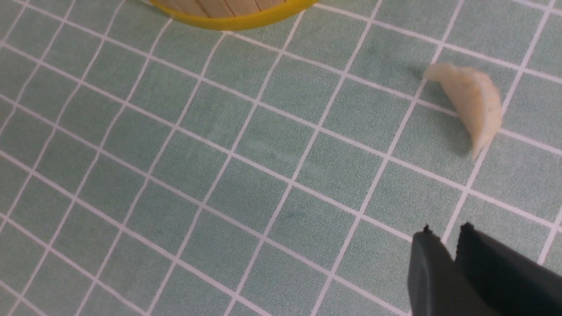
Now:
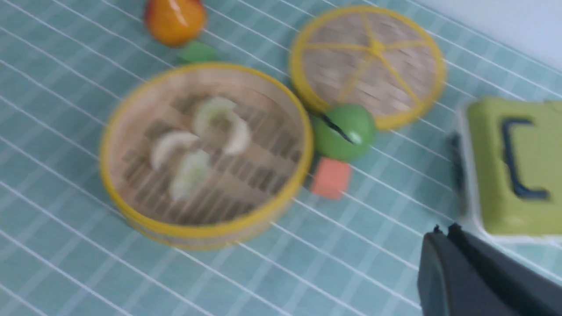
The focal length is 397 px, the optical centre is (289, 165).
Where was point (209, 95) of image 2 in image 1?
out of view
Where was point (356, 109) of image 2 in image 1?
out of view
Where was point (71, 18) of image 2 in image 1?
out of view
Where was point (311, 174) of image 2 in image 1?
out of view
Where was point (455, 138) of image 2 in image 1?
out of view
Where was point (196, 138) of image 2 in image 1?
out of view
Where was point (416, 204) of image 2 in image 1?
out of view
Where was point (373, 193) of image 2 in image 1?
out of view
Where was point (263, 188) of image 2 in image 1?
out of view
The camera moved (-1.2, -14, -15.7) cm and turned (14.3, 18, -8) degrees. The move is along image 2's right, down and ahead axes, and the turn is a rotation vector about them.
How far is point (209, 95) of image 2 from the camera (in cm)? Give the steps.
In image 1: out of view, so can't triangulate
Depth by eye ≈ 49.6 cm
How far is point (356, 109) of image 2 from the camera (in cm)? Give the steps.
In image 1: out of view, so can't triangulate
Depth by eye ≈ 47.0 cm
